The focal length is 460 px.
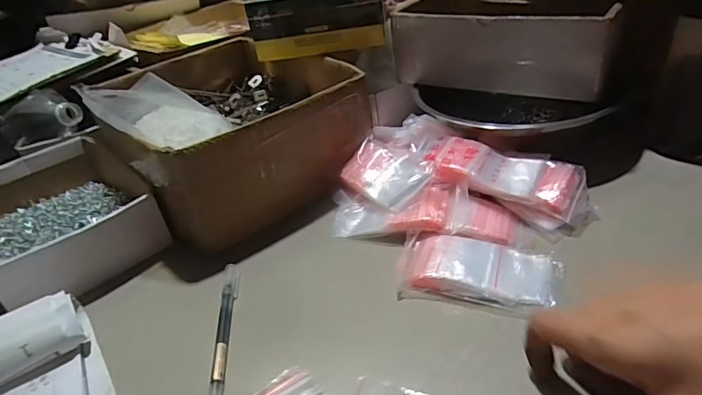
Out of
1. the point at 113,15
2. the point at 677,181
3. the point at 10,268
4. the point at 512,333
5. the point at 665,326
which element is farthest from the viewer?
the point at 113,15

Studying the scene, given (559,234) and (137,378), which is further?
(559,234)

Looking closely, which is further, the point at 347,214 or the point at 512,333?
the point at 347,214

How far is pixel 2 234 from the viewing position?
53.4 cm

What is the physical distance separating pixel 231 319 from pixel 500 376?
0.222 m

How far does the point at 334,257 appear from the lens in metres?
0.446

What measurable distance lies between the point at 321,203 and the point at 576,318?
316 millimetres

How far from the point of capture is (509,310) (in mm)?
359

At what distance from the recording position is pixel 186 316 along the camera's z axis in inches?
16.09

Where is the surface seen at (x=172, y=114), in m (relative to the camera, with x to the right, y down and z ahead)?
(-0.203, -0.094, 0.519)

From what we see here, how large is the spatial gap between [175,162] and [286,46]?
10.28 inches

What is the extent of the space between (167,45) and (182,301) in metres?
0.548

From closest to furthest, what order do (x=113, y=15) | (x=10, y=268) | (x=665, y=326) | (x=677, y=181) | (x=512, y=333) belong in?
1. (x=665, y=326)
2. (x=512, y=333)
3. (x=10, y=268)
4. (x=677, y=181)
5. (x=113, y=15)

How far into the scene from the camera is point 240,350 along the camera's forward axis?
370 millimetres

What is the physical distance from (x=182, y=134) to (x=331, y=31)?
9.49 inches

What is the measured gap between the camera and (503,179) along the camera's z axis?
1.473 ft

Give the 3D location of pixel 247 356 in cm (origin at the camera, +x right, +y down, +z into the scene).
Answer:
(-8.3, 12.7, 36.5)

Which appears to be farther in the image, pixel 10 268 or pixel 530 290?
pixel 10 268

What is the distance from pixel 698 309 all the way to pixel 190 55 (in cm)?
68.0

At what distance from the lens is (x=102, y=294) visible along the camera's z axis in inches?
17.23

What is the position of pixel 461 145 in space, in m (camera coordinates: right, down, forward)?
(0.119, -0.056, 0.489)

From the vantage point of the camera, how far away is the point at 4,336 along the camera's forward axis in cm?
35.1

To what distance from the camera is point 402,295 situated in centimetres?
39.1
